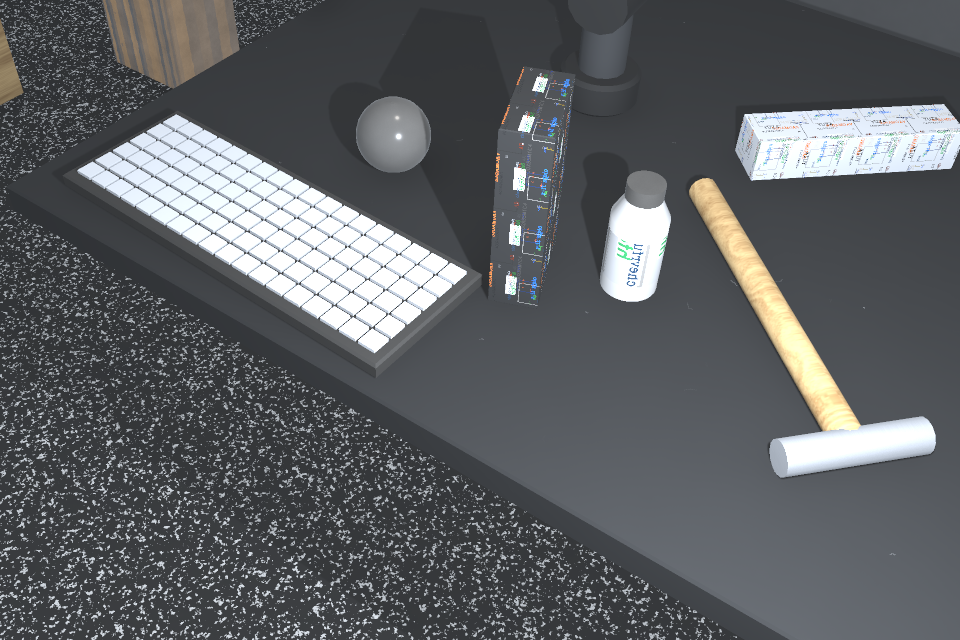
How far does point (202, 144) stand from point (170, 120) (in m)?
0.049

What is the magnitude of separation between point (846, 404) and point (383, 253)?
0.369m

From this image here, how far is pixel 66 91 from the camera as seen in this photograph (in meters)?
2.358

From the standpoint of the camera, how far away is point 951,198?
3.091 feet

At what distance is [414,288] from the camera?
806 millimetres

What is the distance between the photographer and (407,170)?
3.085 ft

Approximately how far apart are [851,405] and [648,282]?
177 mm

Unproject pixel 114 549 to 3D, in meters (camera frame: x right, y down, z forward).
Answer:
(-0.538, 0.338, 1.524)

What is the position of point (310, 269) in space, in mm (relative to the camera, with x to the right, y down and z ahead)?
(-134, -40, 817)

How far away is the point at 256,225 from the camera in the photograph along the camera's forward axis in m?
0.852

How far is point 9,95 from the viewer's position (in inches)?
91.07

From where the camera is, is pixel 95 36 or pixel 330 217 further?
pixel 95 36

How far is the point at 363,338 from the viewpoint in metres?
0.766

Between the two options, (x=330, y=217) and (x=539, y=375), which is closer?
(x=539, y=375)

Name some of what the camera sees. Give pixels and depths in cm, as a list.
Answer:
- bottle (636, 238): 78.3 cm
- box (529, 184): 73.6 cm

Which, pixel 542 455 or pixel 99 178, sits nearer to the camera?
pixel 542 455

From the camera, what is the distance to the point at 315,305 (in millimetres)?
789

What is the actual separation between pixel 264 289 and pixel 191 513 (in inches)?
34.48
